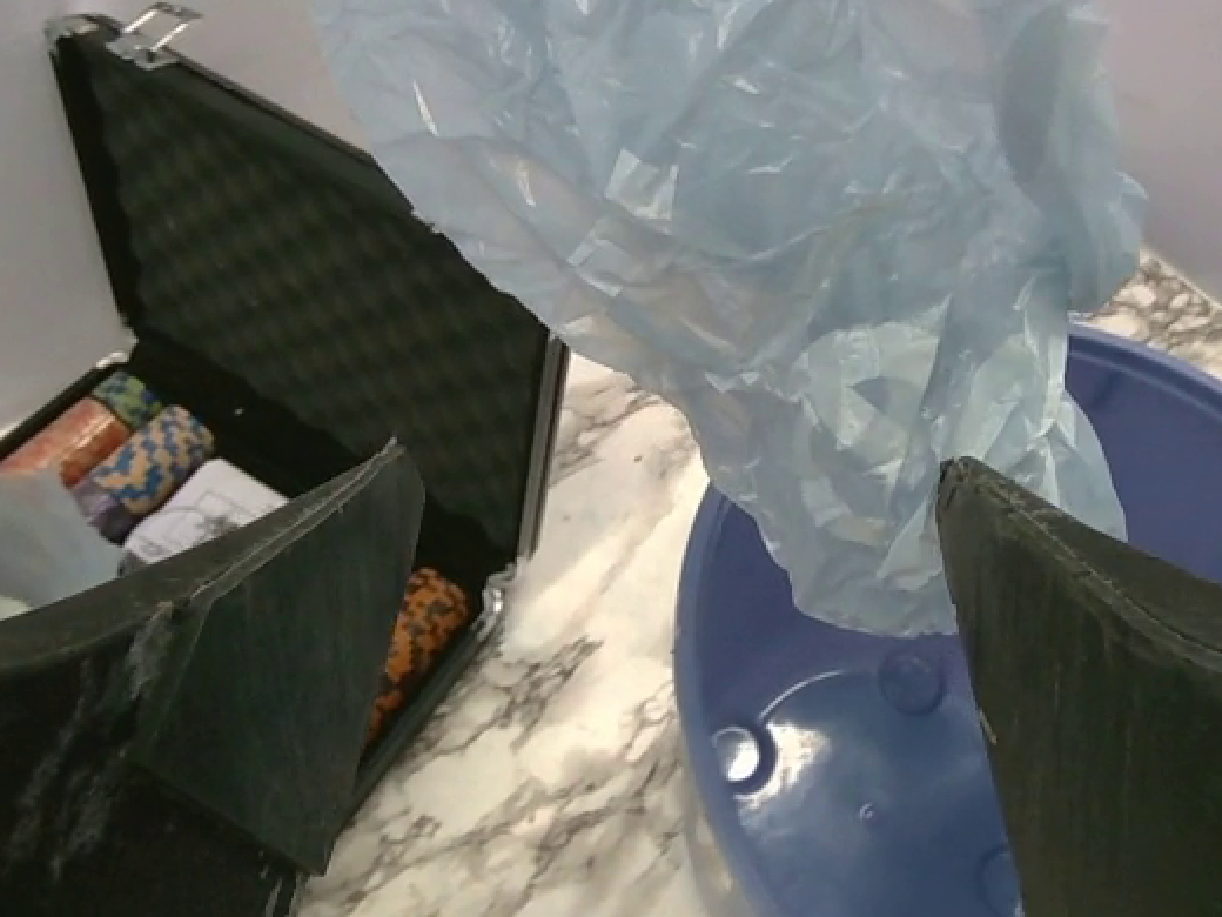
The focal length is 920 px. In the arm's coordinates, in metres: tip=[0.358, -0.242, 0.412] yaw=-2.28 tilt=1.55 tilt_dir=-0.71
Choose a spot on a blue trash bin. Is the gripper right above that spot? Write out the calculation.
Blue trash bin: at (844, 800)
Spot straight below the gripper: (611, 894)
Error right in the image ≈ 0.121 m
Error up in the image ≈ 0.047 m
Image right, in the arm's axes = (cos(yaw), sin(yaw)) = (cos(-2.28), sin(-2.28)) = (-0.651, -0.759)
Image up, in the arm's axes = (-sin(yaw), cos(yaw)) = (0.759, -0.651)
Move = error right × image right + error up × image up = 0.121 × (-0.651, -0.759) + 0.047 × (0.759, -0.651) = (-0.043, -0.122) m
New position = tip + move = (0.358, -0.242) + (-0.043, -0.122) = (0.315, -0.364) m
Distance to move = √((-0.043)² + (-0.122)²) = 0.129 m
Lined up (within 0.02 m)? 0.129 ≥ 0.02, so no
